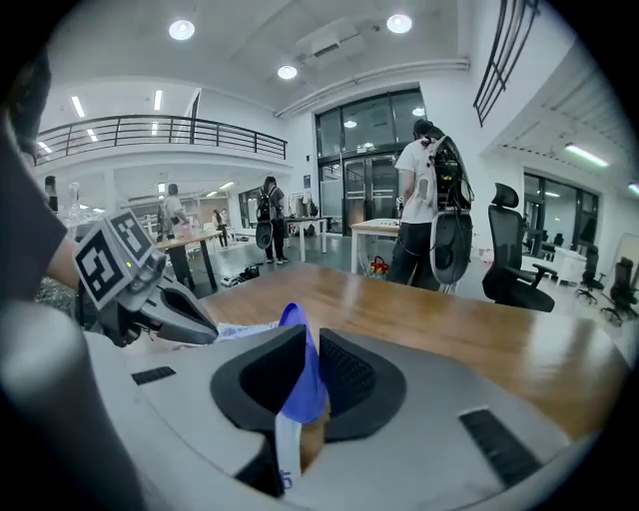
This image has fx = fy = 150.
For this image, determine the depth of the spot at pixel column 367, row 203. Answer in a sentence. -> Looking through the camera, the spot at pixel column 367, row 203 is about 4.15 meters away.
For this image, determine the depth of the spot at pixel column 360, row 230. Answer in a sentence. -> Looking through the camera, the spot at pixel column 360, row 230 is about 1.36 meters away.
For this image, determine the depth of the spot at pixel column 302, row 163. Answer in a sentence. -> Looking through the camera, the spot at pixel column 302, row 163 is about 4.67 meters away.
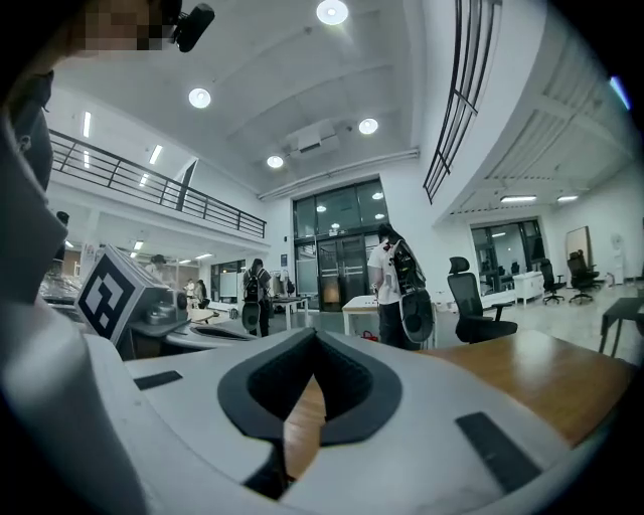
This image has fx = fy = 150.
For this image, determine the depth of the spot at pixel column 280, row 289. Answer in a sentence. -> Looking through the camera, the spot at pixel column 280, row 289 is about 4.91 meters away.
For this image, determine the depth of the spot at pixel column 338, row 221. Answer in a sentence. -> Looking through the camera, the spot at pixel column 338, row 221 is about 5.07 meters away.
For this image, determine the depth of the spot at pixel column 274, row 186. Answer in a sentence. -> Looking through the camera, the spot at pixel column 274, row 186 is about 5.64 meters away.
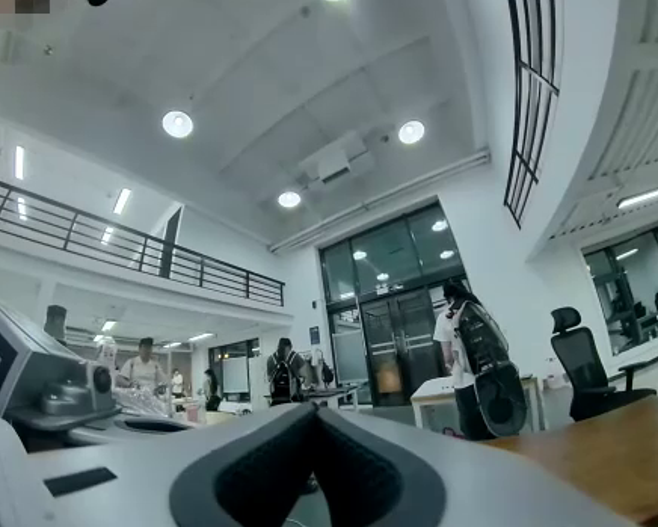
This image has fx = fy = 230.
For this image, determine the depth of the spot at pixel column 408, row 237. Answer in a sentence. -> Looking through the camera, the spot at pixel column 408, row 237 is about 5.28 meters away.
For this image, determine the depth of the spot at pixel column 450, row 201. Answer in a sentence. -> Looking through the camera, the spot at pixel column 450, row 201 is about 4.74 meters away.
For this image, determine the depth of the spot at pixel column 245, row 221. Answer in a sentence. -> Looking through the camera, the spot at pixel column 245, row 221 is about 5.99 meters away.
